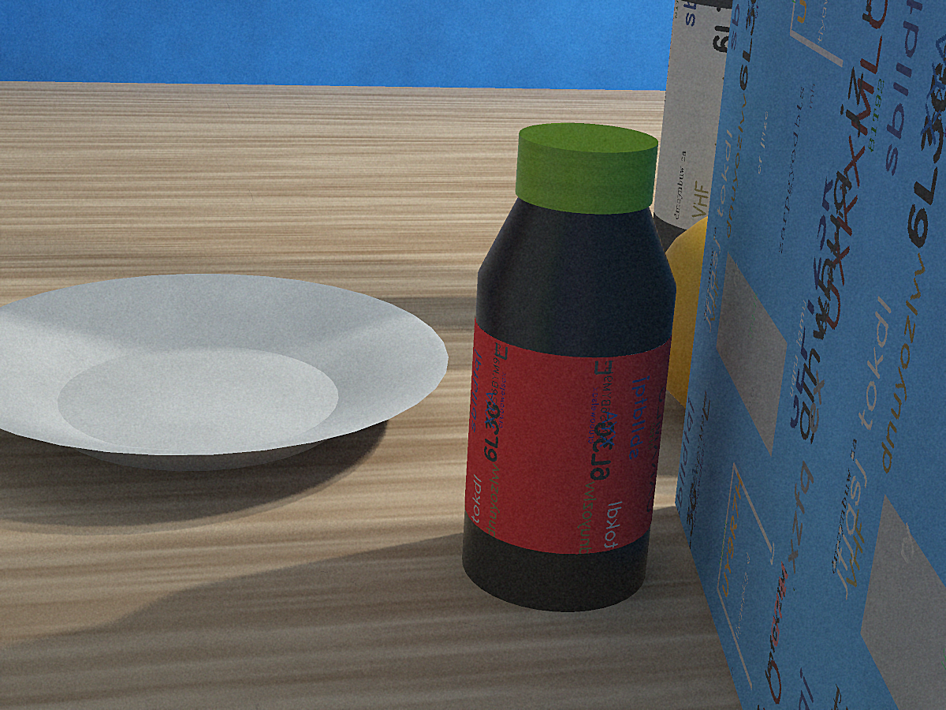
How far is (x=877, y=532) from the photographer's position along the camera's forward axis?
20.1 cm

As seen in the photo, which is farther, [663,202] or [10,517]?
[663,202]

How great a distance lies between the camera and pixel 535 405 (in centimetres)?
29.6

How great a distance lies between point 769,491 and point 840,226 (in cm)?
6.2

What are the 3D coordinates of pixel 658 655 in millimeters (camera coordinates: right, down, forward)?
(40, 65, 298)

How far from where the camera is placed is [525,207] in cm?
29.5

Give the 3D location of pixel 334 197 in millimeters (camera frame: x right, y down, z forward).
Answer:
(-65, -74, 649)

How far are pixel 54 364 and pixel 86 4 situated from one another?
52.3cm

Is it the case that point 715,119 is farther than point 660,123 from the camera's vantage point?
No

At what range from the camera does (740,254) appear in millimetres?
300

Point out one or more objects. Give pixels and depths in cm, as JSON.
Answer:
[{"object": "bottle", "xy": [569, 375], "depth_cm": 29.2}]

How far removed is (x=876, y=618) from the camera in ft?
0.657

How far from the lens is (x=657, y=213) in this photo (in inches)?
19.24

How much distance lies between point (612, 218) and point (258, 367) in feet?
0.575

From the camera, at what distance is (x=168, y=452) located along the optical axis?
33.8cm

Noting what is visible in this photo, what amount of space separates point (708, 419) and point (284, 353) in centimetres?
16.6

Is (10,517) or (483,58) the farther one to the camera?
(483,58)

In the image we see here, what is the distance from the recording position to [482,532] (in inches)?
12.45
